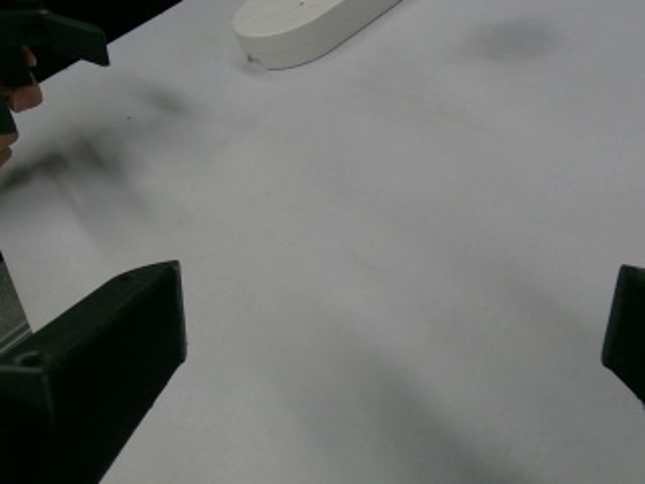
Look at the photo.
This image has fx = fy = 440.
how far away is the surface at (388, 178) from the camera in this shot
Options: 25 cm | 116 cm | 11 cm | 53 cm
25 cm
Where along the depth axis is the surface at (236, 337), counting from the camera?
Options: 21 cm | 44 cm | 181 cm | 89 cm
21 cm
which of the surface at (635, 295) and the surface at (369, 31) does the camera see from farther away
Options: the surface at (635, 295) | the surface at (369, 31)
the surface at (369, 31)
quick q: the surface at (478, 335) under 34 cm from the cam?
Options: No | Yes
Yes
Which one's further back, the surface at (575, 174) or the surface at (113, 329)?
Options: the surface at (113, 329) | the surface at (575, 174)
the surface at (575, 174)
